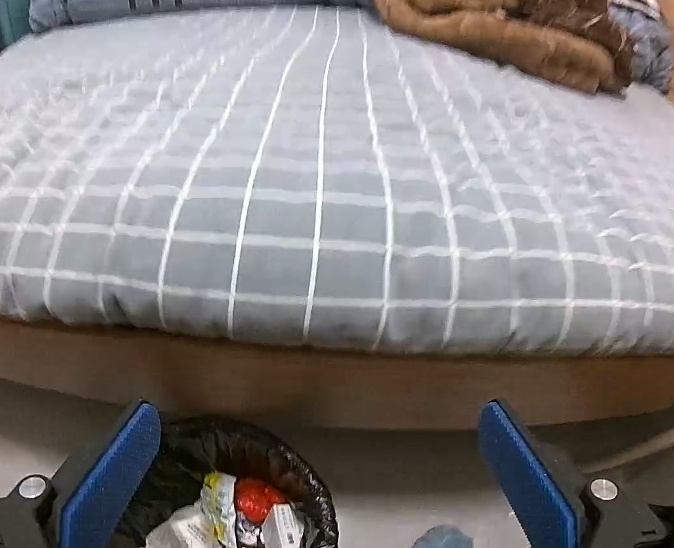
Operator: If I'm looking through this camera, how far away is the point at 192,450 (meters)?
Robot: Approximately 0.442 m.
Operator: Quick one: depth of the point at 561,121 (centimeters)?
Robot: The depth is 46.0 cm.
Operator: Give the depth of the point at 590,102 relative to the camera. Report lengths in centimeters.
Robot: 55.9 cm.
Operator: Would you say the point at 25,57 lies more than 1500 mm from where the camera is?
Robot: No.
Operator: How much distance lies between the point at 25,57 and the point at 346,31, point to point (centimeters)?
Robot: About 74.4 cm.
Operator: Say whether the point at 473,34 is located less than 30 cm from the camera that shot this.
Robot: No.
